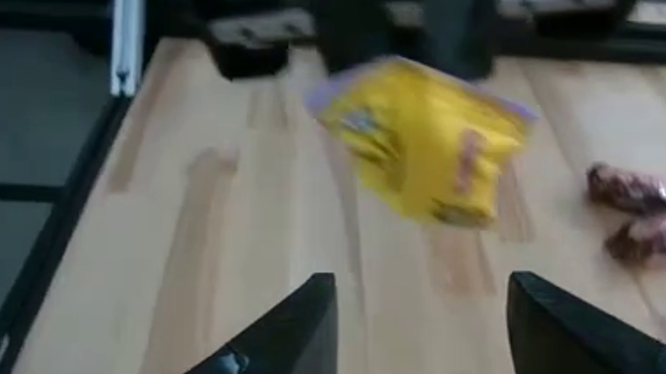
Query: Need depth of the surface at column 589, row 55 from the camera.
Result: 62cm
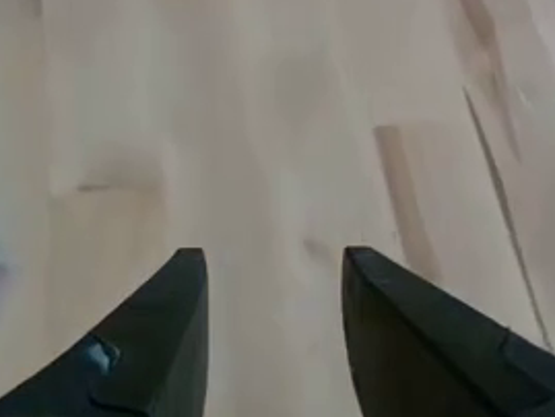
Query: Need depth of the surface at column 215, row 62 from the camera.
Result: 28cm
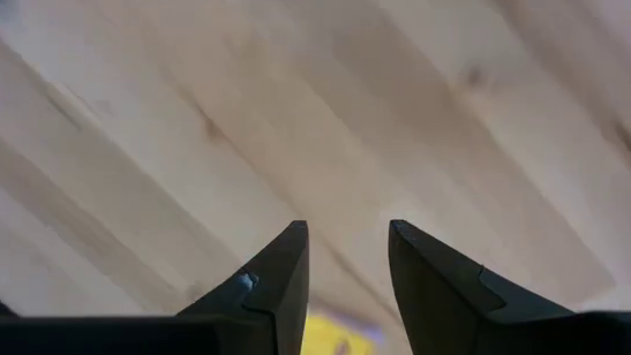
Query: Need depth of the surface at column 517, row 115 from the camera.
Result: 16cm
